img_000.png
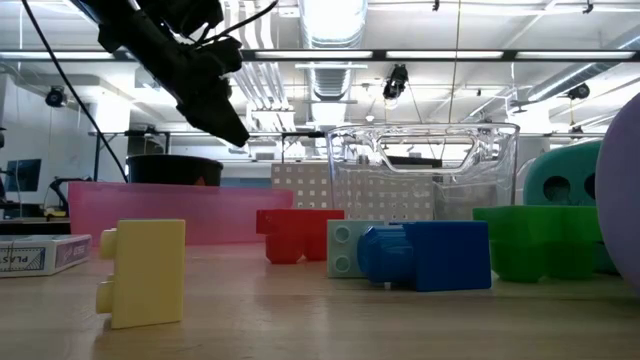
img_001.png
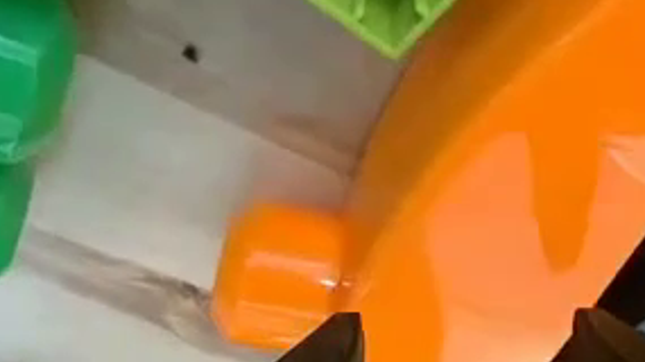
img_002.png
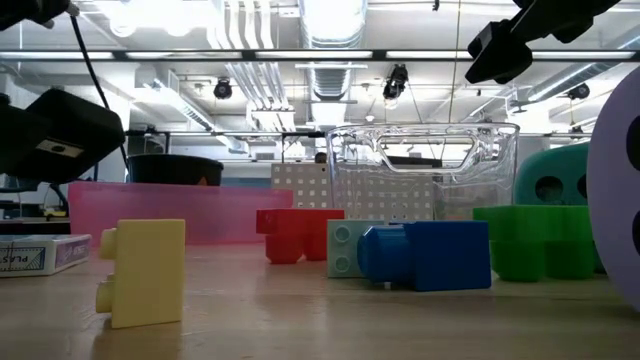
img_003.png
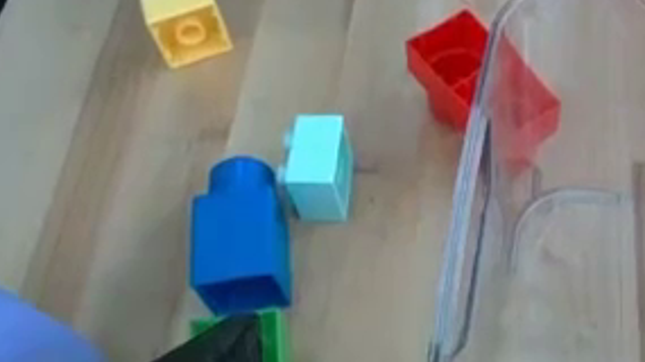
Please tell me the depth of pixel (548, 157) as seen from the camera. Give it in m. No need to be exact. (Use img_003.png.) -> ~0.31m
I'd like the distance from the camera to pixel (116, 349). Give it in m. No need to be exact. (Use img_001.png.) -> ~0.18m
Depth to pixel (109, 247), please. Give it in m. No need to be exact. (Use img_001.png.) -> ~0.15m
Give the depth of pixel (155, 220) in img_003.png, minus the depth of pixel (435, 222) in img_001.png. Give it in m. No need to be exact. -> 0.22m
